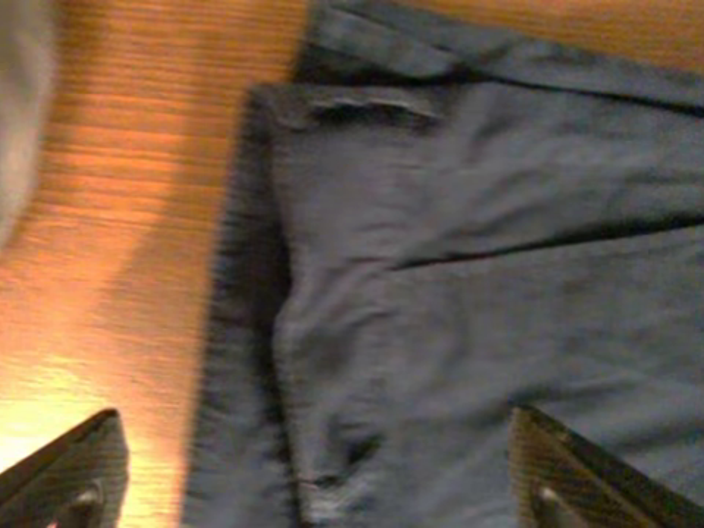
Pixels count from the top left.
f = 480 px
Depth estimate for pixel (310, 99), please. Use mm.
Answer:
176
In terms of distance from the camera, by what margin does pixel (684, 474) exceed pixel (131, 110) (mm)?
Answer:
59
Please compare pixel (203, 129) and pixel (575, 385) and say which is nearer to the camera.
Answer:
pixel (203, 129)
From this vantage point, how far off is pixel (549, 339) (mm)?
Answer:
207
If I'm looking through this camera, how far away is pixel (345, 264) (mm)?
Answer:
190
